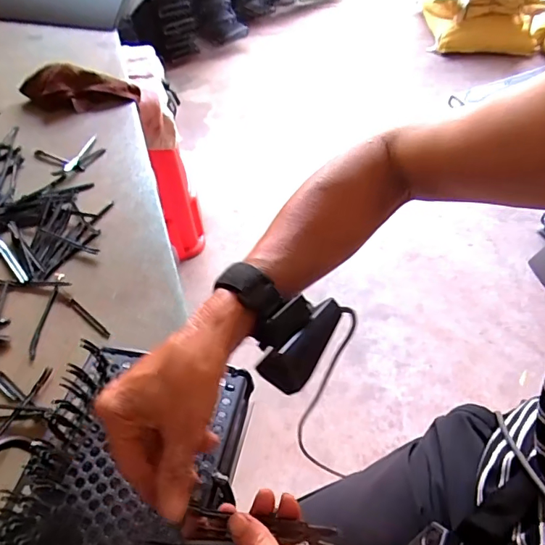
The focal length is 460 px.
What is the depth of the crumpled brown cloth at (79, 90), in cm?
77.4
